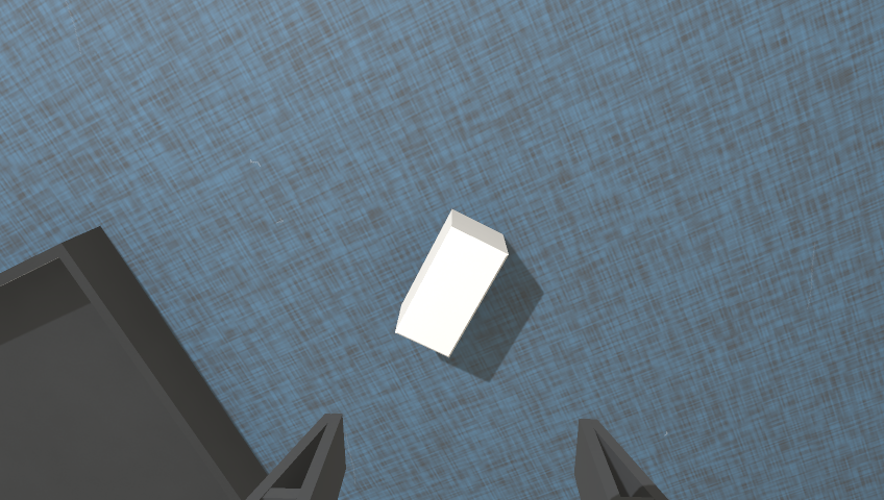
Question: What two moves in the plane at right angles to the fingers would put the TCP in line with the surface at (520, 170)?
(1) left by 22 mm, up by 33 mm (2) right by 22 mm, up by 33 mm (3) right by 22 mm, down by 33 mm (4) left by 22 mm, down by 33 mm
Answer: 2

Question: Distance of the block at (451, 283) from the lens?
(1) 473 mm (2) 306 mm (3) 732 mm (4) 198 mm
Answer: 4

Question: Is the fingertip distance to the surface at (455, 307) shorter than 40 mm?
(1) Yes (2) No
Answer: 2

Question: Please say if the surface at (260, 269) is on the left or right of the tool.
(1) right (2) left
Answer: 2

Question: How far is the surface at (520, 170) beyond where the jaws currently end, along the gripper axis?
(1) 221 mm (2) 121 mm
Answer: 2

